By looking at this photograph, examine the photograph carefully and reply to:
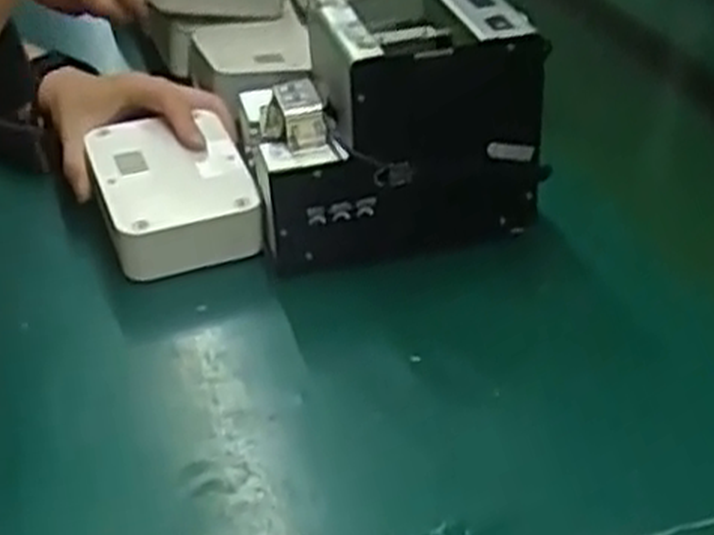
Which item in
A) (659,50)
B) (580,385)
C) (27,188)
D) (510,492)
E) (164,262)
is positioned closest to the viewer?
(510,492)

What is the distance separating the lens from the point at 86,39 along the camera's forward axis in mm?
910

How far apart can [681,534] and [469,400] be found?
14.2 cm

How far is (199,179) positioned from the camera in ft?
2.291

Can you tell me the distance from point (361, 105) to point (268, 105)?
0.294 feet

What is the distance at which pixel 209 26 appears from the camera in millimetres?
907

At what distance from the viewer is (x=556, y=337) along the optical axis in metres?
0.617

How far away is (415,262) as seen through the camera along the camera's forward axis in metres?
0.693

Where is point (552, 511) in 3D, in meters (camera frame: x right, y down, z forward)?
(0.109, 0.136, 0.582)

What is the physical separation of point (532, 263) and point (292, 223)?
0.508 feet

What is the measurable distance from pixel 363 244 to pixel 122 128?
19.6 cm

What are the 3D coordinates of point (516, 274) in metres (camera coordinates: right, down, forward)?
(0.100, 0.004, 0.660)

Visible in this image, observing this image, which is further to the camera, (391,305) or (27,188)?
(27,188)

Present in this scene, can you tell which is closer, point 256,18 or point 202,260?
point 202,260

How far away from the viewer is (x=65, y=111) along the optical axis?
741 millimetres

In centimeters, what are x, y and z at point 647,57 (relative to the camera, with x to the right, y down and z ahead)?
(36.5, -26.4, 132.1)

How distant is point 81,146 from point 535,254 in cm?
32.0

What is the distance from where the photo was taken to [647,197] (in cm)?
109.9

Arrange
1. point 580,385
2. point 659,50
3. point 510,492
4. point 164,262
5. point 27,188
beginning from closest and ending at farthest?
point 510,492 < point 580,385 < point 164,262 < point 27,188 < point 659,50

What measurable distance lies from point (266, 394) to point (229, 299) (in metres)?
0.110

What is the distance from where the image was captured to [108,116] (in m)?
0.752

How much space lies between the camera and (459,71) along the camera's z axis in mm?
639

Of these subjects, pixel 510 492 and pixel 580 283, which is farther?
pixel 580 283
